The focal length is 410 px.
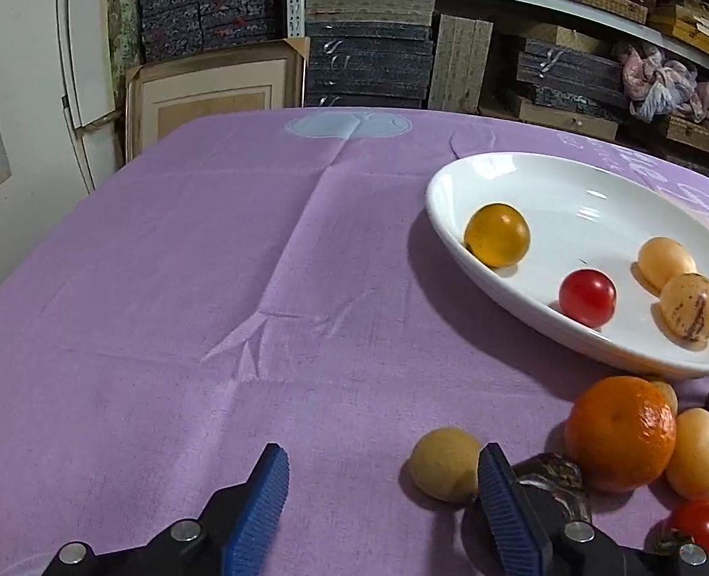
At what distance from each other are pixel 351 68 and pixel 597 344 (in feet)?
4.148

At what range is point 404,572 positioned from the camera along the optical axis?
11.2cm

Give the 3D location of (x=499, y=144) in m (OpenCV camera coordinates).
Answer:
(0.176, -0.185, 0.468)

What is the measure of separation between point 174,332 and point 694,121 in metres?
1.492

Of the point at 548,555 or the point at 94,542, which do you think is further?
the point at 94,542

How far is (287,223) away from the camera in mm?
293

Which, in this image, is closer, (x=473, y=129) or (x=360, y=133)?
(x=360, y=133)

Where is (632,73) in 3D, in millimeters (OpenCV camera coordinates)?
(847, -729, 947)

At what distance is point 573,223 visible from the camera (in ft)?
0.954

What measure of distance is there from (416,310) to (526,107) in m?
1.196

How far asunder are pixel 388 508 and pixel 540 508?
0.072m

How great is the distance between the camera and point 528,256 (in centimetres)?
24.7

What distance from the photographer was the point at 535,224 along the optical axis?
0.925ft

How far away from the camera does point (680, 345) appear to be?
18.2cm

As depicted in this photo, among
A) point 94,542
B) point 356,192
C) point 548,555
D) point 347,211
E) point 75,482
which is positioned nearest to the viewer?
point 548,555

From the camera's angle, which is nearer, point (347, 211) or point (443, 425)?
point (443, 425)

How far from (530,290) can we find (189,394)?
189 mm

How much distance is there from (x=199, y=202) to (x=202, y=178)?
0.060 meters

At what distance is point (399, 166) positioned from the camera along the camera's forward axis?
1.259ft

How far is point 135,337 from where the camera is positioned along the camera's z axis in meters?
0.205

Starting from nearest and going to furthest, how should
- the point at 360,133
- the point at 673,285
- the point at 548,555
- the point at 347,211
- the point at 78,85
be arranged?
the point at 548,555 → the point at 673,285 → the point at 347,211 → the point at 360,133 → the point at 78,85

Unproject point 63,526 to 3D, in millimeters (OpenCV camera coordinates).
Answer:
(-127, 93, 117)

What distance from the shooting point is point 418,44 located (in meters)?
1.104
